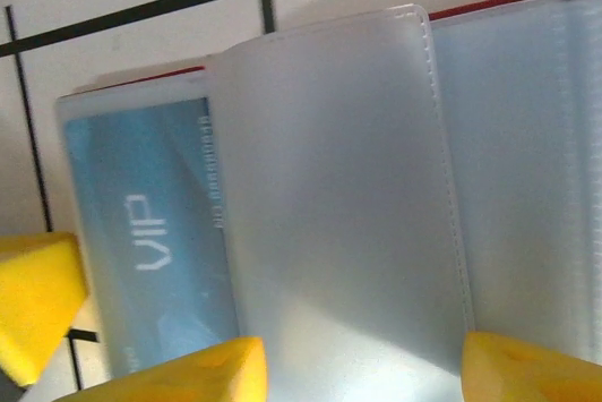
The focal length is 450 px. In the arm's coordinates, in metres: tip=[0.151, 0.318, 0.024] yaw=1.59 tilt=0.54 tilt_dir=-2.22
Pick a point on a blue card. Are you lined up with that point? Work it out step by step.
Blue card: pixel (139, 223)
Going straight down, the gripper lands at: (368, 354)
Error right in the picture ≈ -0.063 m
Error up in the picture ≈ 0.024 m
Picture right, in the arm's axes = (cos(yaw), sin(yaw)) = (cos(1.59), sin(1.59)) = (-0.019, 1.000)
Picture up, in the arm's axes = (-sin(yaw), cos(yaw)) = (-1.000, -0.019)
Move = error right · picture right + error up · picture up = -0.063 · (-0.019, 1.000) + 0.024 · (-1.000, -0.019) = (-0.023, -0.063) m
New position = tip + move = (0.151, 0.318) + (-0.023, -0.063) = (0.128, 0.255) m
Length of the move = √((-0.023)² + (-0.063)²) = 0.067 m
Lined up (within 0.02 m)? 0.067 ≥ 0.02, so no
